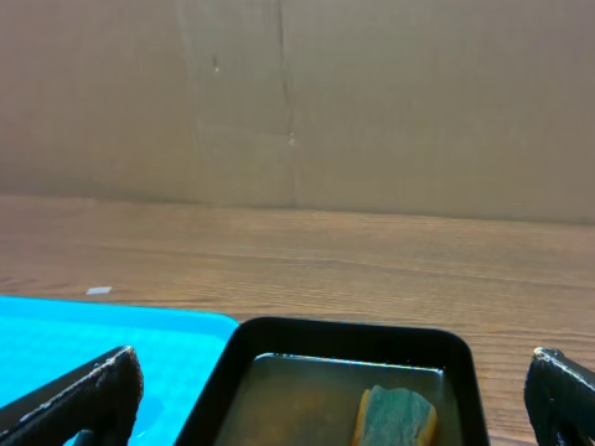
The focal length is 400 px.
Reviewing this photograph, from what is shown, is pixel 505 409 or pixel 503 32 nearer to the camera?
pixel 505 409

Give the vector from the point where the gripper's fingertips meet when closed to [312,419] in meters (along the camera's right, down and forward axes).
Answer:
(0.004, 0.108, 0.196)

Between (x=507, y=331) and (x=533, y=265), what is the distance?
140 mm

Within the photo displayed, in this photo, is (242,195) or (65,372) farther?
(242,195)

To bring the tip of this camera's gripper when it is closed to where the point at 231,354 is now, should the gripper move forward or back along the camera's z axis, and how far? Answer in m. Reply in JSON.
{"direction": "forward", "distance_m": 0.220}

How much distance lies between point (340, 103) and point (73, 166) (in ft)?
1.646

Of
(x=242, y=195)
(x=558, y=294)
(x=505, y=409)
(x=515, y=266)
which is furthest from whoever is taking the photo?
(x=242, y=195)

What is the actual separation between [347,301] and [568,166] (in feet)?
1.208

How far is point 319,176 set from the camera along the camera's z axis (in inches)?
24.67

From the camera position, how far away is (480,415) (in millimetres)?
246

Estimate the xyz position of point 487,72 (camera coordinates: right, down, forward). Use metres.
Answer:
(0.245, -0.194, 0.495)

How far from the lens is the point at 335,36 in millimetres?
527

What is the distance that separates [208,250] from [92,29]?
1.244ft

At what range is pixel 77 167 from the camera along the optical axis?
751mm

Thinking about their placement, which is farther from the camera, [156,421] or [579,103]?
[579,103]

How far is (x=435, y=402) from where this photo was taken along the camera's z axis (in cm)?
29.2

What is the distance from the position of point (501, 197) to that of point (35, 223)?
0.719 meters

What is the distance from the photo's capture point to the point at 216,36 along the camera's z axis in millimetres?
569

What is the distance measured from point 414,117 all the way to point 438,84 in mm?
52

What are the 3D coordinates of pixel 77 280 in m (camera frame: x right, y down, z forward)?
(-0.261, 0.069, 0.500)

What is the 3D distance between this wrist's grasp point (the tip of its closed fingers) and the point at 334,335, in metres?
0.243

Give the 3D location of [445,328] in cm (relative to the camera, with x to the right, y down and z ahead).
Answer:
(14.1, 10.1, 37.3)

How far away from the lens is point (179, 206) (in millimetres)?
699

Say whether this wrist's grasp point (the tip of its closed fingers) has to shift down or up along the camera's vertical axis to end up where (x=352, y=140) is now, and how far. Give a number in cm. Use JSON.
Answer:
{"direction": "up", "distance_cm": 15.5}

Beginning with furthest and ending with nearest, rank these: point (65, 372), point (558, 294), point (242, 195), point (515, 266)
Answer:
point (242, 195), point (515, 266), point (558, 294), point (65, 372)

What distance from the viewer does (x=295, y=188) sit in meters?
0.648

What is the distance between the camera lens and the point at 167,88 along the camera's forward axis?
2.055 ft
